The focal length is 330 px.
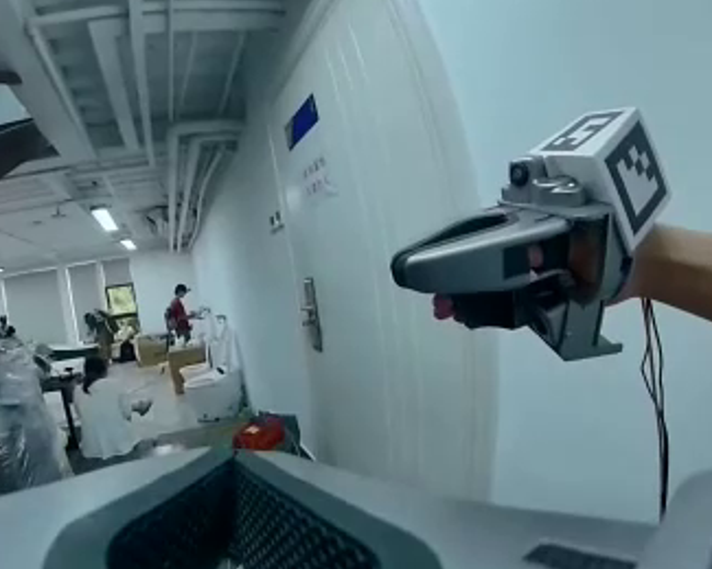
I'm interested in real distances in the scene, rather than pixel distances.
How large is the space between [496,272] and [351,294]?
1.015m

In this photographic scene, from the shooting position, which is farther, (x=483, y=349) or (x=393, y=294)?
(x=393, y=294)

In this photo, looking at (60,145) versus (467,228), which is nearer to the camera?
(467,228)

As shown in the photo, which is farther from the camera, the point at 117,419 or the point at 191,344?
the point at 191,344

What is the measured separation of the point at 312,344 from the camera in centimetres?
156.9

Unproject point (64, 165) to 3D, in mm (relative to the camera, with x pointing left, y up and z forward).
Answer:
(2112, 974, 1764)

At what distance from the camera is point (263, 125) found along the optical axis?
65.30 inches

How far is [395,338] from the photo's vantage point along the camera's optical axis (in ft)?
3.413

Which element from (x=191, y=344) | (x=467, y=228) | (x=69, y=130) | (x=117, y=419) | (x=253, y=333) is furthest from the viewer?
(x=191, y=344)

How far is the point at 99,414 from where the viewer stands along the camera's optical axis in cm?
178.4

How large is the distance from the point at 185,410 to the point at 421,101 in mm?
3791

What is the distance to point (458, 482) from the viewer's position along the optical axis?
86.2 cm

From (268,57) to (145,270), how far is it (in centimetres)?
363.1

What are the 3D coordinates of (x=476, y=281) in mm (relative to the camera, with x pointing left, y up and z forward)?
(-71, 2, 205)

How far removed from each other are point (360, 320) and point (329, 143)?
63.3 centimetres

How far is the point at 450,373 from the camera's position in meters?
0.870

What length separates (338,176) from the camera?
1148mm

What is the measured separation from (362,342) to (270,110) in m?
1.183

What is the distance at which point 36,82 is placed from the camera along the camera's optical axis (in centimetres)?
92.3

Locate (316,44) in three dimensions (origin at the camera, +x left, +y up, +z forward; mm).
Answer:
(83, 862, 1064)

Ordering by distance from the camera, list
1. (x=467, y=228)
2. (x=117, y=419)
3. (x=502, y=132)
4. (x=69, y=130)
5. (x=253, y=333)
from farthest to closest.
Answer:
(x=253, y=333)
(x=117, y=419)
(x=69, y=130)
(x=502, y=132)
(x=467, y=228)

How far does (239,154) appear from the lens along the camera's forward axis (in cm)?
216.7

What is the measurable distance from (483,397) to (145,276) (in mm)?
4429
